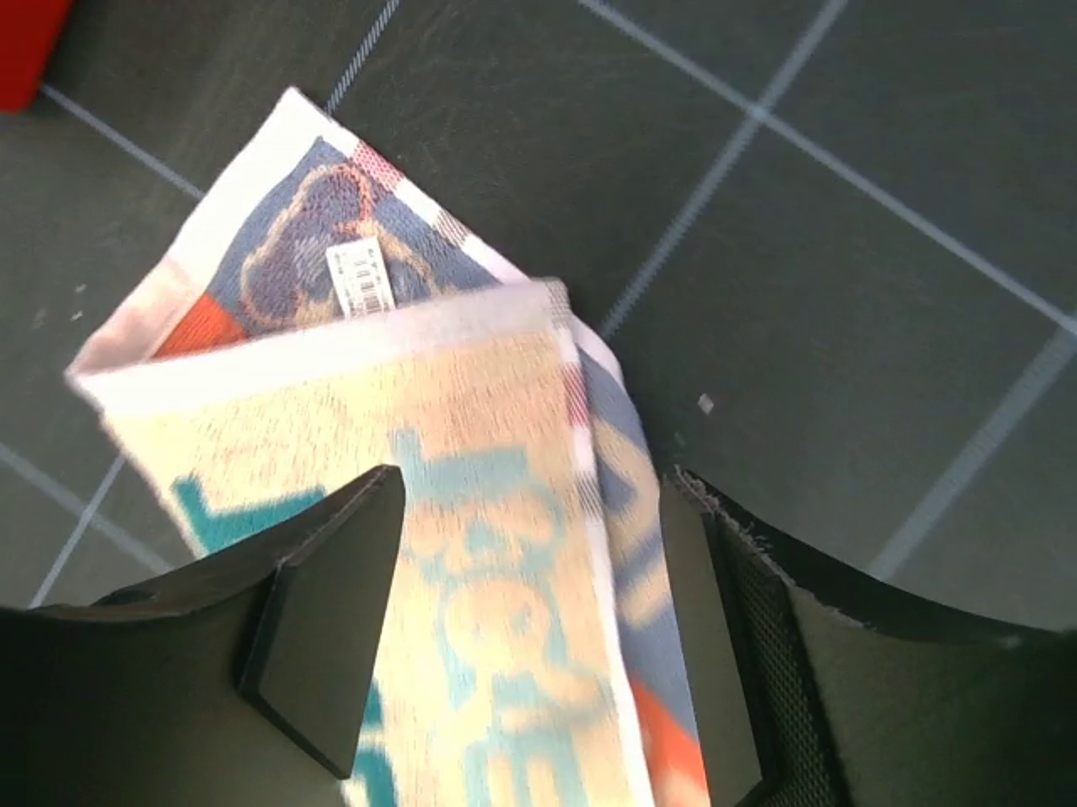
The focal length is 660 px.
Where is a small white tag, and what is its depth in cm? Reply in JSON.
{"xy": [357, 268], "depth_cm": 19.3}
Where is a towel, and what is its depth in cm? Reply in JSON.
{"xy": [241, 276], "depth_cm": 20.0}
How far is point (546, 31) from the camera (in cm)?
18.4
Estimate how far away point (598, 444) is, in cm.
18.5
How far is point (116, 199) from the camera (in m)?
0.203
